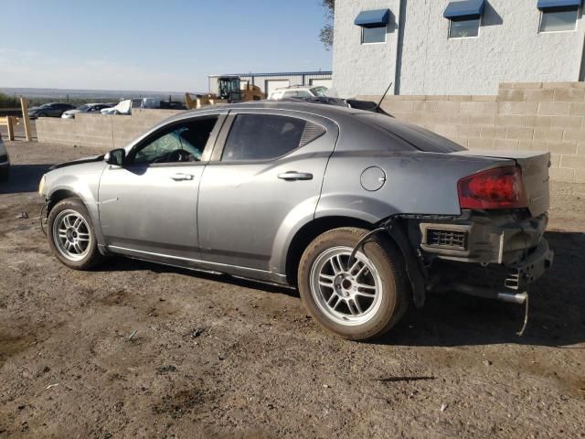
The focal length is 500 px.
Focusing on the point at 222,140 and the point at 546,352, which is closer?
the point at 546,352

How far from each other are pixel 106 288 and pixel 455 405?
3263 mm

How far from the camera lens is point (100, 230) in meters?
4.80

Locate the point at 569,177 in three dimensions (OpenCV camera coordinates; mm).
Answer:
(5356, -803, 9594)

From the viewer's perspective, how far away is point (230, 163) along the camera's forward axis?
4.09 metres

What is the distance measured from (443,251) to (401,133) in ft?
3.31

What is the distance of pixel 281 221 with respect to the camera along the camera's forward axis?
3.77 meters

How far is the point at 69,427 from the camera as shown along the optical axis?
8.63 ft

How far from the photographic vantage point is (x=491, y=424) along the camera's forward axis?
2.62 metres

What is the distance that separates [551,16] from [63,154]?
17208 mm

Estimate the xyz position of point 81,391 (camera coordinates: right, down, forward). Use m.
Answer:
(-1.25, 1.03, 2.96)

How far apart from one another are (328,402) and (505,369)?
1214mm

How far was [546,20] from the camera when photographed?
17.4 m

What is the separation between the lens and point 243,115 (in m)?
4.21

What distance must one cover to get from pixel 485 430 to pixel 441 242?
114 centimetres

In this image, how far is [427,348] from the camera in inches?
137

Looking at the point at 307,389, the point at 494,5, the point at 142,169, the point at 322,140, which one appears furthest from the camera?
the point at 494,5

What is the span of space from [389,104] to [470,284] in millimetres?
8589

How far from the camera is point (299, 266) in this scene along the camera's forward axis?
374 cm

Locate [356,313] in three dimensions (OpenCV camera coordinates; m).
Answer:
(0.47, 0.68, 3.62)

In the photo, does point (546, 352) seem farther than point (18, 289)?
No

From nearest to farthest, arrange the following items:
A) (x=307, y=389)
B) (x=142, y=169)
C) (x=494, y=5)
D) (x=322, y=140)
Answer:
(x=307, y=389), (x=322, y=140), (x=142, y=169), (x=494, y=5)
